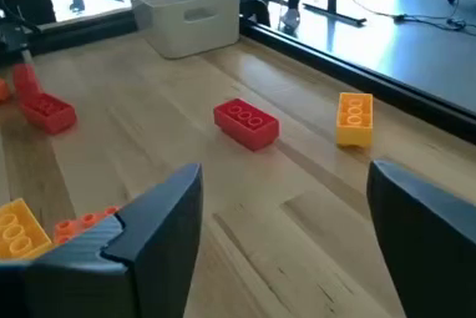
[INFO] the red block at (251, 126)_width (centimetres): 3.7
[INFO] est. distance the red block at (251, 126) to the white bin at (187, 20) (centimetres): 26.1
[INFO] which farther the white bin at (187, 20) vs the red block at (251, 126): white bin
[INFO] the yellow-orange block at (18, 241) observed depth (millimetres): 269
